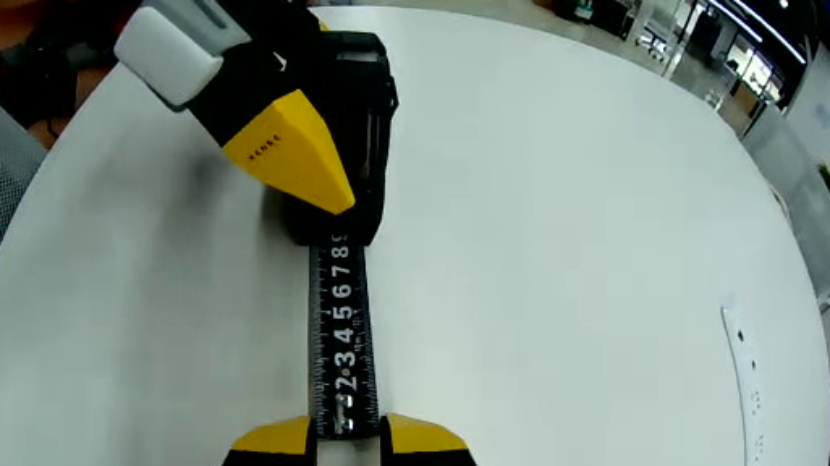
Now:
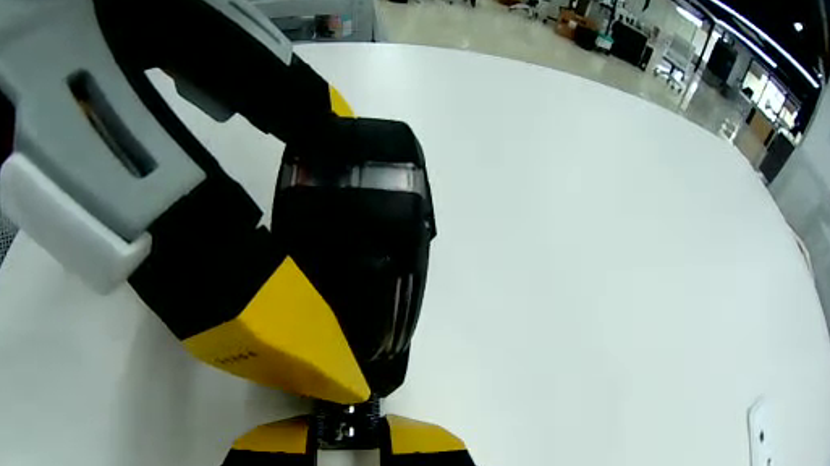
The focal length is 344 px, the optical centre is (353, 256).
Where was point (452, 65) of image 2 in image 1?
[422, 22]
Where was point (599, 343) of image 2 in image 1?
[557, 221]
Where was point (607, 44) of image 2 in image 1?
[587, 14]
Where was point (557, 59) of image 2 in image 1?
[536, 25]
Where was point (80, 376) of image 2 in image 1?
[103, 271]
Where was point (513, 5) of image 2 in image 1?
out of view
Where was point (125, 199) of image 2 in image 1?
[213, 35]
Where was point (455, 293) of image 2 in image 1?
[426, 177]
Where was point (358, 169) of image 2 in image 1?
[344, 55]
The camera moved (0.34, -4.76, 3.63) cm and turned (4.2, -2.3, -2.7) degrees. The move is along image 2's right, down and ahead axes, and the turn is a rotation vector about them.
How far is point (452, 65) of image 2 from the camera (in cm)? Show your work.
Match in image 1: (422, 22)
Lens distortion: too large to triangulate
Estimated depth ≈ 31.7 cm
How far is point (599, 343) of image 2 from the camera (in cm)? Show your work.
Match in image 1: (557, 221)
Lens distortion: too large to triangulate
Estimated depth ≈ 14.1 cm
